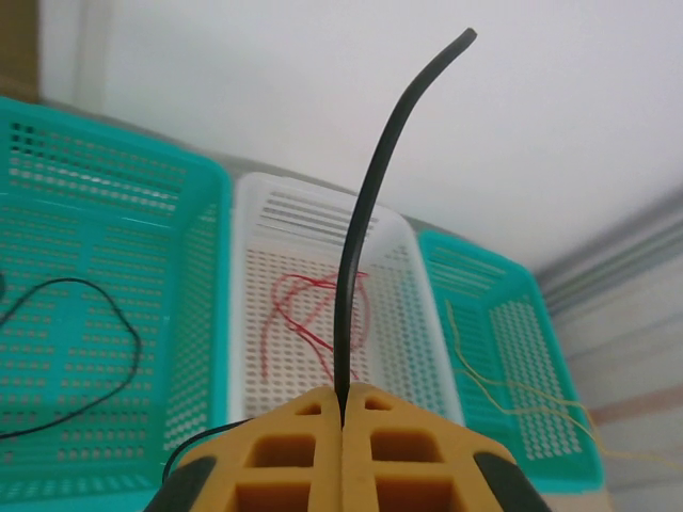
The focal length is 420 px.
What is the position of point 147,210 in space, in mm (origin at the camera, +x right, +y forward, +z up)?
(-231, 504, 52)

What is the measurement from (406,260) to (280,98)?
0.904ft

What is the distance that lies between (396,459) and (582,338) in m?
0.939

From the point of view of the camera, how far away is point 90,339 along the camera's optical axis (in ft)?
1.354

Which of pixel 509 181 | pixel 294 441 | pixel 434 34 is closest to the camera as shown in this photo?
pixel 294 441

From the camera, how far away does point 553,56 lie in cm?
50.8

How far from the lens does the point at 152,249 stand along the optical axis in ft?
1.637

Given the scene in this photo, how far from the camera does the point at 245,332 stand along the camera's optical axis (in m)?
0.502

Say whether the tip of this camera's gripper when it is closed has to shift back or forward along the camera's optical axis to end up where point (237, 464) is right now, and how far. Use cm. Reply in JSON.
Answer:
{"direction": "back", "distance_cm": 3.2}

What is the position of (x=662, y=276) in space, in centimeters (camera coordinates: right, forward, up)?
(59.9, 75.8, -4.3)

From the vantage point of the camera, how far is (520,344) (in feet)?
2.281

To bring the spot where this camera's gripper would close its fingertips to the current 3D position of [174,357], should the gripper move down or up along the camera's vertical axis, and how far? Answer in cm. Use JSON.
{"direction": "down", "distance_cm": 7.4}

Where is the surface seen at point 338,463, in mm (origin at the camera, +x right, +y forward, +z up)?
(0, 62, -32)

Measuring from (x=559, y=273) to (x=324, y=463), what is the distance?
0.995 m

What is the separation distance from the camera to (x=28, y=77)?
0.477 metres

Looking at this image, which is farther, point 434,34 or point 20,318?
point 434,34

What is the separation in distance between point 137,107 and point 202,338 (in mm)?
322

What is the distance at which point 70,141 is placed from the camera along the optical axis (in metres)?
0.426

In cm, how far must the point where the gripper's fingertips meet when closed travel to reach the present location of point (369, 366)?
48.9

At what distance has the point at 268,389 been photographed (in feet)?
1.568

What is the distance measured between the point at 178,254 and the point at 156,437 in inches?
8.22

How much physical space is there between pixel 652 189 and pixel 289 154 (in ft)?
2.167

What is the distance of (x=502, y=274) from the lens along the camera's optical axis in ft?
2.391

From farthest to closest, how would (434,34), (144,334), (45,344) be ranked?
1. (434,34)
2. (144,334)
3. (45,344)

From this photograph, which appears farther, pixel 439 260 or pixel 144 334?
pixel 439 260

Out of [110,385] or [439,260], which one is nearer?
[110,385]

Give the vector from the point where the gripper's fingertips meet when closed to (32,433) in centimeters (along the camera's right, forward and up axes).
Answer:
(-26.1, 25.8, -12.0)
